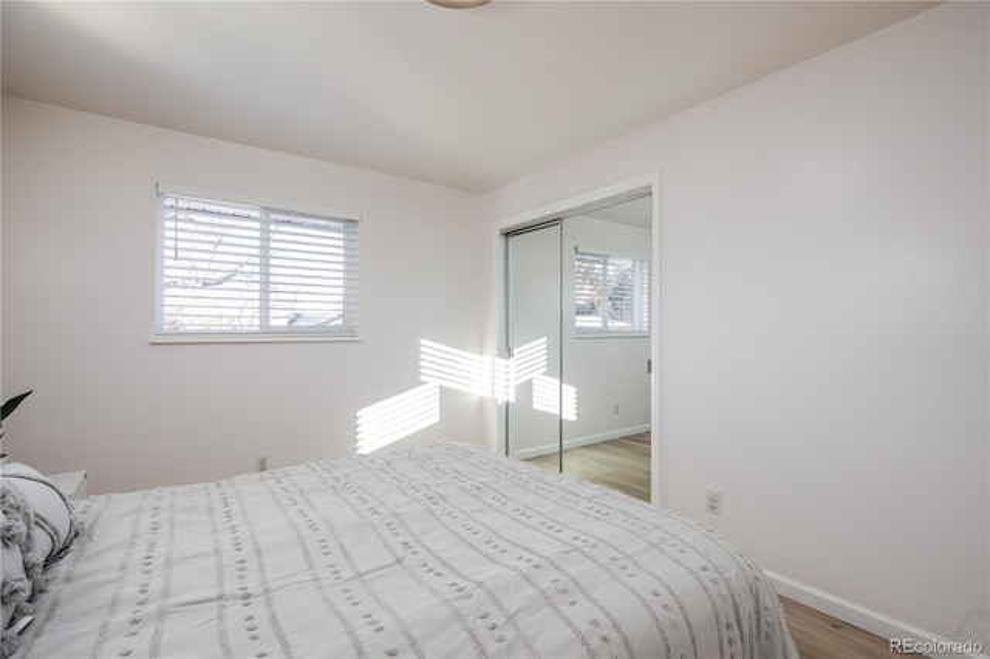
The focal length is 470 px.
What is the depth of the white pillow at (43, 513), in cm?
118.9
